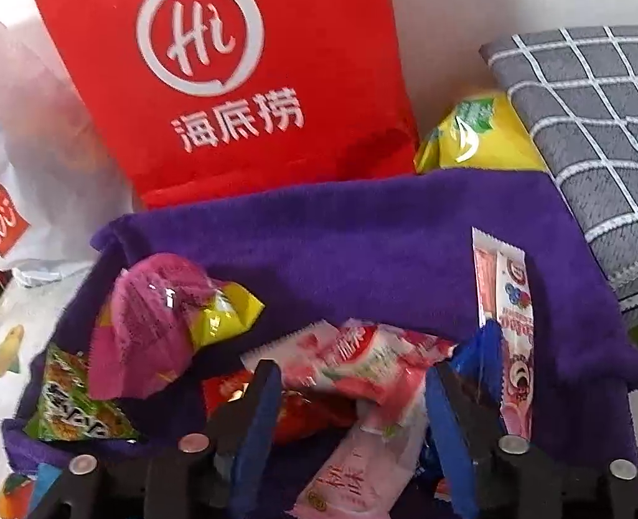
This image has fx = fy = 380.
is the spot at pixel (x=623, y=27) further away than 98mm from cam
Answer: Yes.
is the spot at pixel (x=338, y=454) further away than 80mm from cam
Answer: Yes.
is the spot at pixel (x=47, y=179) further away than 400mm from cam
Answer: No.
is the spot at pixel (x=71, y=243) further away than 200mm from cam
Answer: Yes.
is the spot at pixel (x=53, y=461) further away than 100mm from cam
Answer: Yes.
